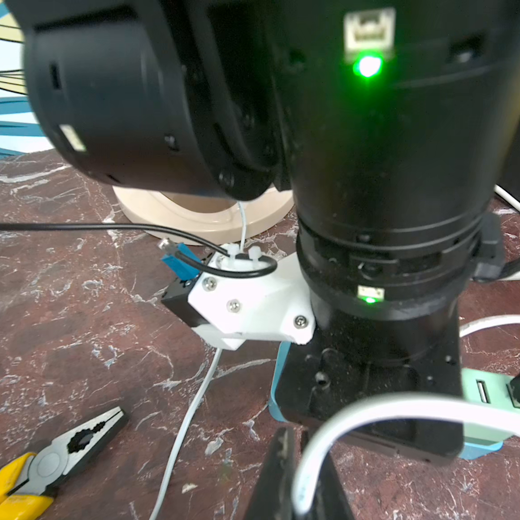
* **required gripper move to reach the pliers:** 15.9 centimetres left, 9.8 centimetres down, 3.8 centimetres forward.
